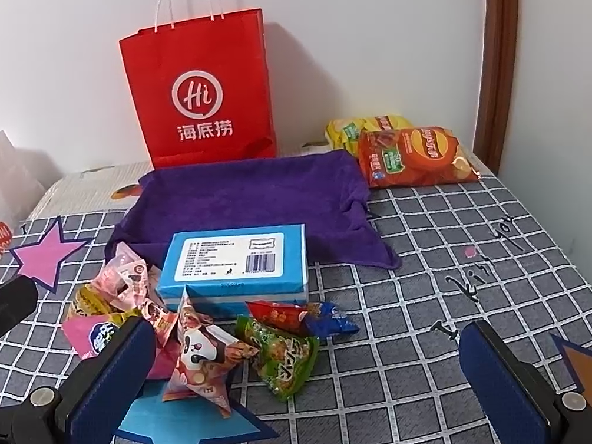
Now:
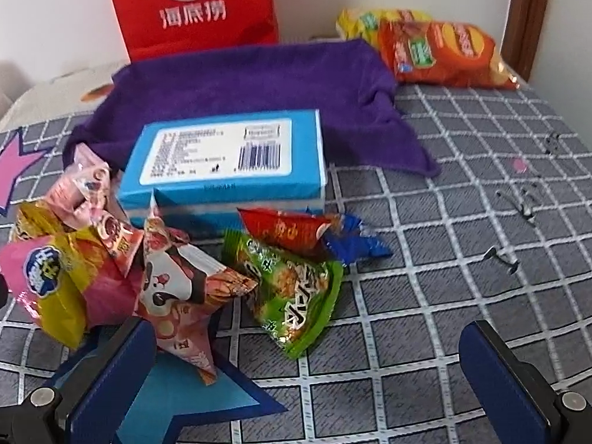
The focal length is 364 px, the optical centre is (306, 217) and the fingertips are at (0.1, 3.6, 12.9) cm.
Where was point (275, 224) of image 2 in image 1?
[271, 312]
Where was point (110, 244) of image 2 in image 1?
[152, 322]
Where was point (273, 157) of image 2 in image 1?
[269, 263]
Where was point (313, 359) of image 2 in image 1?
[298, 402]
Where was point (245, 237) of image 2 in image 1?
[250, 320]
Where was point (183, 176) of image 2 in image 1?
[206, 276]
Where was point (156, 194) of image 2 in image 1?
[187, 289]
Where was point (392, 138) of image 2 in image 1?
[361, 242]
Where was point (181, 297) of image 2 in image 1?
[209, 358]
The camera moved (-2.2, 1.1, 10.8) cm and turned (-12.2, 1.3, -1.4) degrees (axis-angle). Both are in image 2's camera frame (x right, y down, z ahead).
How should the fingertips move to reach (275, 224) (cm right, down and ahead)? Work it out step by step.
Match in image 1: (271, 312)
Lens distortion: too large to triangulate
Estimated depth ≈ 21.8 cm
Right of the camera = (x - centre x) × depth / focal length = (275 - 306) × 21.8 / 364 = -1.9 cm
Down from the camera = (y - centre y) × depth / focal length = (224 - 217) × 21.8 / 364 = 0.4 cm
Offset = (right, down, depth) - fingertips = (-1.9, 0.4, 21.8) - (0.1, 3.6, 12.9) = (-2.0, -3.2, 8.9) cm
Would closing now pinch that exact spot? no
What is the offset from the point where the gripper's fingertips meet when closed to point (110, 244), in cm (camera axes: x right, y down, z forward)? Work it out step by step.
Match in image 1: (152, 322)
Lens distortion: large, but it mostly cancels out here
With the camera's turn undone = (152, 322) rotated by (12.2, -1.3, 1.4) degrees = (146, 239)
Parallax in x = 146 - 110 = 36 px
Pixels from centre = 146 - 306 = -160 px
Depth = (focal length × move right - pixels from centre × move ahead) / parallax = (364 × (-2.2) - (-160) × 10.8) / 36 = (-800.8 - (-1728)) / 36 = 927.2 / 36 = 25.8 cm
Right of the camera ≈ -15.6 cm
Down from the camera ≈ 2.2 cm
Offset = (right, down, depth) - fingertips = (-15.6, 2.2, 25.8) - (0.1, 3.6, 12.9) = (-15.7, -1.4, 12.9) cm
Would closing now pinch that exact spot? no
